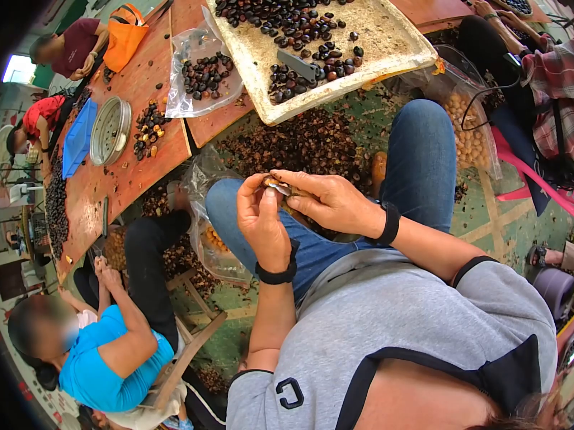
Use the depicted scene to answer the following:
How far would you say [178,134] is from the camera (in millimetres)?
482

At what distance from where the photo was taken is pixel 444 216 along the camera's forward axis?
34.8 cm

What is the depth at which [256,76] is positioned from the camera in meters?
0.429

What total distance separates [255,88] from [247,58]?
100mm

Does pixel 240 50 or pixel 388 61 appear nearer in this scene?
pixel 388 61

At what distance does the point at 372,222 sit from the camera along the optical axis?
274mm

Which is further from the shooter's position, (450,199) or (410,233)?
(450,199)

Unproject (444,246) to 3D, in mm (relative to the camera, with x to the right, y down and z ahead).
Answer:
(239, 49, 271)

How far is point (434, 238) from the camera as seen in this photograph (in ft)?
0.907

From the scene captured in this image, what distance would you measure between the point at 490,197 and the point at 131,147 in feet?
4.498

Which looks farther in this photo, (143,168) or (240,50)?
(143,168)

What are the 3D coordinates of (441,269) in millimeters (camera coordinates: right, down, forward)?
(242, 87, 278)

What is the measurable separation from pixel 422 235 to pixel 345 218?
12.7cm

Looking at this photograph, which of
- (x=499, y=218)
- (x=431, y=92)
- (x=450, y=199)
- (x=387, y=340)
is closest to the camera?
(x=387, y=340)

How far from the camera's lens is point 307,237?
0.486m

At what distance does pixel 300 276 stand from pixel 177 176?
0.778m

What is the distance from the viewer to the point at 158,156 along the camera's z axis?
50.1 cm

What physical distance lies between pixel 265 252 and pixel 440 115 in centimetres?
39.0

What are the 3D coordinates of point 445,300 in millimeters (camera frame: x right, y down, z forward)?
(174, 97, 186)

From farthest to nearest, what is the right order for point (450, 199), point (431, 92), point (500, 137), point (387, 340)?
point (431, 92) > point (500, 137) > point (450, 199) > point (387, 340)

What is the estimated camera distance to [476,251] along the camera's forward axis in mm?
260

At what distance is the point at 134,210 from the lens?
1.084 m

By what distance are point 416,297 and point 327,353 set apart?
12.0 cm
